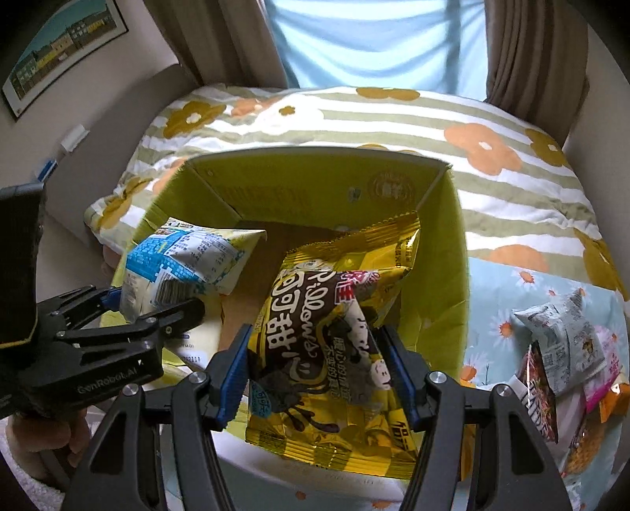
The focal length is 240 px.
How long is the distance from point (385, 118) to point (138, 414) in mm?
914

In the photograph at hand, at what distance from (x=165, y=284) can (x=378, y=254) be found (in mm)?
127

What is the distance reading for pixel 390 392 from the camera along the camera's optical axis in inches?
2.97

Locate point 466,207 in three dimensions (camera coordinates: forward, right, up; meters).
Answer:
(0.502, 0.376, 0.152)

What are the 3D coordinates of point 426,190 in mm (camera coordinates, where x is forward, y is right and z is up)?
(196, 102, 72)

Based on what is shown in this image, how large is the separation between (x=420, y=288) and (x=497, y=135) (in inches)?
33.35

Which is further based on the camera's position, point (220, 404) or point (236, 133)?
point (236, 133)

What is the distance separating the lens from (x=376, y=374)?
7.7 cm

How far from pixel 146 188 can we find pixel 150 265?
735 mm

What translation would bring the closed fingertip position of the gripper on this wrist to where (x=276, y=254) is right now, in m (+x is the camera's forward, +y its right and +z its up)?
(0.171, -0.049, 0.054)

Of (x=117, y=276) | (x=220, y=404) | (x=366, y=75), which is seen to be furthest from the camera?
(x=366, y=75)

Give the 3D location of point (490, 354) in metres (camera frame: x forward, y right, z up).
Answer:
(0.203, 0.195, -0.095)

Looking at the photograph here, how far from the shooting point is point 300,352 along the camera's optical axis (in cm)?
8.4

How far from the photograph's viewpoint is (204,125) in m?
0.822

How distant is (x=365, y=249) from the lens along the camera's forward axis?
11.0 cm

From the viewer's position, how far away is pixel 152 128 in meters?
0.813

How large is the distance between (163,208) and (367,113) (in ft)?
2.543

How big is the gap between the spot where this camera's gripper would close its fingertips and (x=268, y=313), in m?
0.042

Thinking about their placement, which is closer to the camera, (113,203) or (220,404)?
(220,404)

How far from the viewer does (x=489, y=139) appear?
0.578 m

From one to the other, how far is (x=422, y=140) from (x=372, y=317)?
0.747 metres

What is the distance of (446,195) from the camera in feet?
0.536

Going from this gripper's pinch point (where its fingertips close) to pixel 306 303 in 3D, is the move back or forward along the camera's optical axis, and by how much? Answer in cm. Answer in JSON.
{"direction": "back", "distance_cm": 4.0}

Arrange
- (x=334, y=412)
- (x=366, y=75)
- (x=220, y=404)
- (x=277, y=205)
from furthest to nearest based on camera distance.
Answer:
(x=366, y=75) > (x=277, y=205) > (x=334, y=412) > (x=220, y=404)

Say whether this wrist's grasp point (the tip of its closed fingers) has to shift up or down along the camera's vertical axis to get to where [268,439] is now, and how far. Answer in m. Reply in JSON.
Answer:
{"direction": "down", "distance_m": 0.041}

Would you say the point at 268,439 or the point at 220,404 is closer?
the point at 220,404

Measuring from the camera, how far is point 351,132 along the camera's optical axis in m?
0.691
